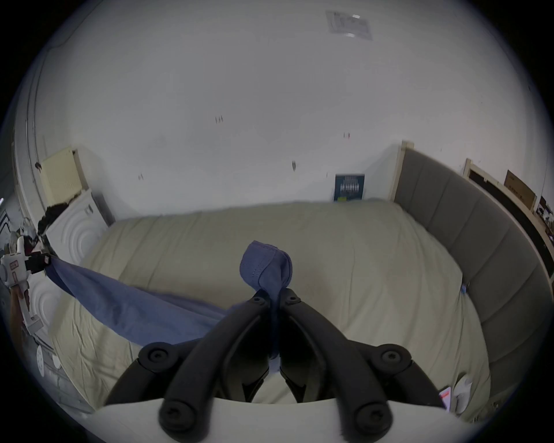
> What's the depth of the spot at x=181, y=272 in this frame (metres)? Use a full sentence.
From the viewpoint of this photo, the spot at x=181, y=272 is 0.499 metres away.
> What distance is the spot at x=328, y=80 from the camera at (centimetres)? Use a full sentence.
The spot at x=328, y=80 lies at roughly 53.8 centimetres from the camera.
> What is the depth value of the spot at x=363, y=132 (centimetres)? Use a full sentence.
The spot at x=363, y=132 has a depth from the camera of 66.8 centimetres.
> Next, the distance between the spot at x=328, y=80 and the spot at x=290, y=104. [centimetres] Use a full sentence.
The estimated distance from the spot at x=290, y=104 to the spot at x=328, y=80 is 21.7 centimetres.
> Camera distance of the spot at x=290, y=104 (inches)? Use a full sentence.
In camera coordinates, the spot at x=290, y=104 has a depth of 24.3 inches.
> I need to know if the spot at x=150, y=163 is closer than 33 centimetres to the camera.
no
